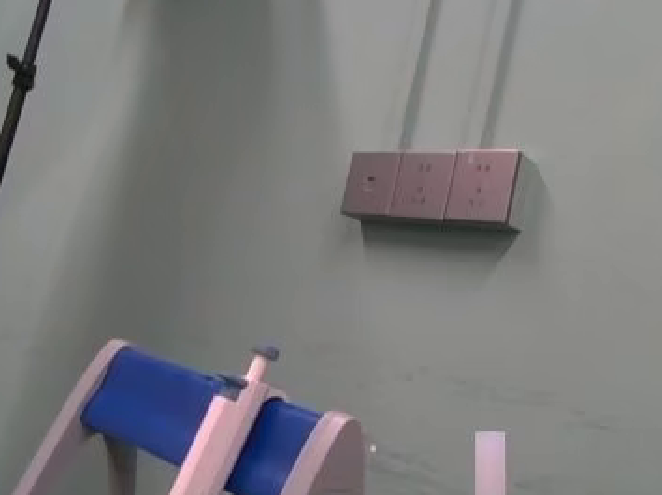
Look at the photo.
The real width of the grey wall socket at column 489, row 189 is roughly 9.2cm.
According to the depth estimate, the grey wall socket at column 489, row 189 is 85.1cm from the camera.
